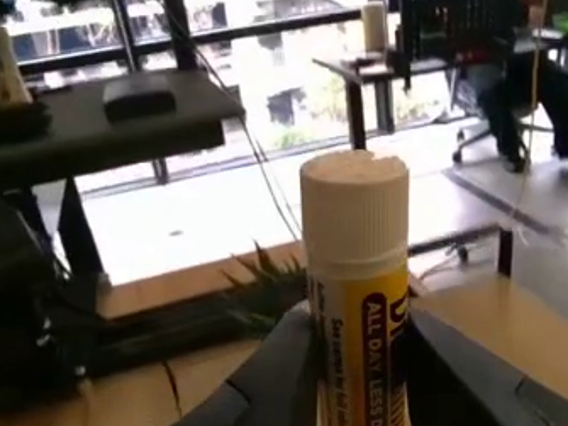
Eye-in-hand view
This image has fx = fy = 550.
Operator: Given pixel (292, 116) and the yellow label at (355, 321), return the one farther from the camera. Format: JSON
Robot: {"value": "pixel (292, 116)"}
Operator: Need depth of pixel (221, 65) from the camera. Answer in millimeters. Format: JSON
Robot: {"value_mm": 3584}
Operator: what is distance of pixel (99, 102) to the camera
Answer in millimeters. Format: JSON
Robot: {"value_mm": 1028}
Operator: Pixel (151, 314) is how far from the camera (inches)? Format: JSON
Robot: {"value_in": 23.0}
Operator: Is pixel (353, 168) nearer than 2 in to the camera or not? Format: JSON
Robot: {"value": false}
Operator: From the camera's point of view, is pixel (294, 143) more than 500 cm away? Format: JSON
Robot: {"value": false}
